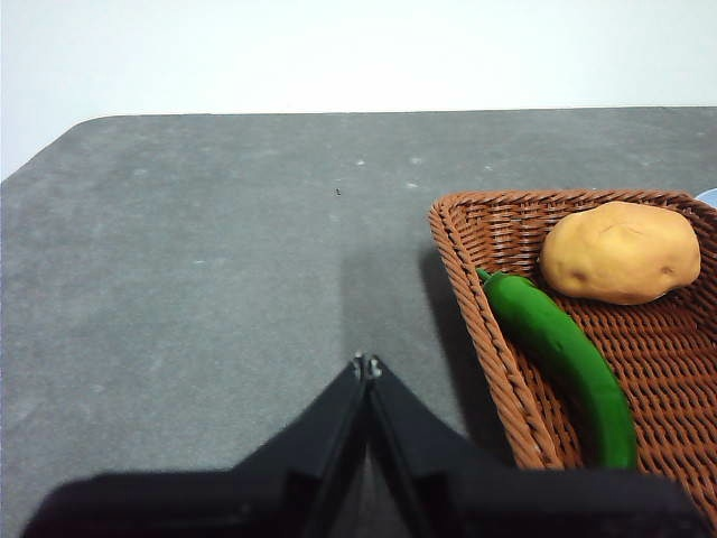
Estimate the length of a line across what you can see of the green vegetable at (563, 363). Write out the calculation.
Actual span ~ 3.2 cm
Edges: (544, 376), (594, 344)
Span in pixels = sqrt((594 - 544)**2 + (376 - 344)**2) = 59 px
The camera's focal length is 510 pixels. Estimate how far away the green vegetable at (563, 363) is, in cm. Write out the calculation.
Depth = focal length * actual span / span in pixels = 510 * 3.2 / 59 = 27.7 cm
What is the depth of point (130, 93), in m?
0.700
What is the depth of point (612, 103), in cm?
78.6
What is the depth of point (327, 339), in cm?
32.0
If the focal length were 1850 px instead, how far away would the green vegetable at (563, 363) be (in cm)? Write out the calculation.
Depth = focal length * actual span / span in pixels = 1850 * 3.2 / 59 = 100.3 cm
